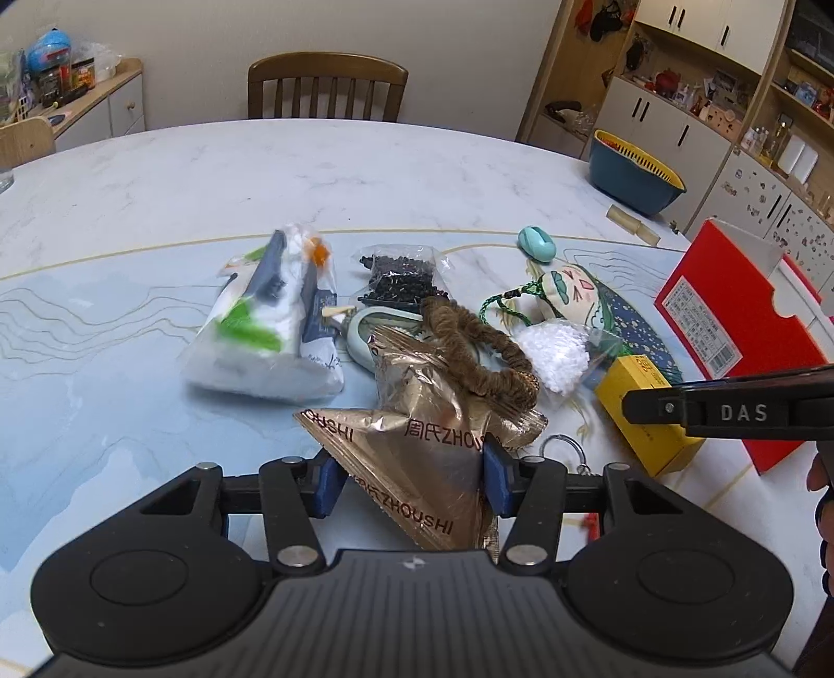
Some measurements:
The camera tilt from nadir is 44°.
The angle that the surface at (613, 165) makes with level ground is 70°.
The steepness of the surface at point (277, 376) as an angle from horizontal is 84°.
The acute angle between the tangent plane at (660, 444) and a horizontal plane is 89°.
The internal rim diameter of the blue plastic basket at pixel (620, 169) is 0.174 m.
